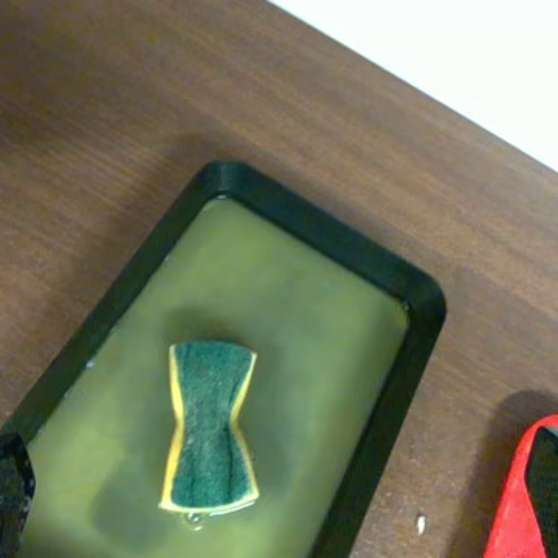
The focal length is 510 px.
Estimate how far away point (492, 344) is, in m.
0.384
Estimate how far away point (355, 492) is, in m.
0.298
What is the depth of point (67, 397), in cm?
29.8
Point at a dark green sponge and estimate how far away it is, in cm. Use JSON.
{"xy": [211, 487], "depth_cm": 27.3}
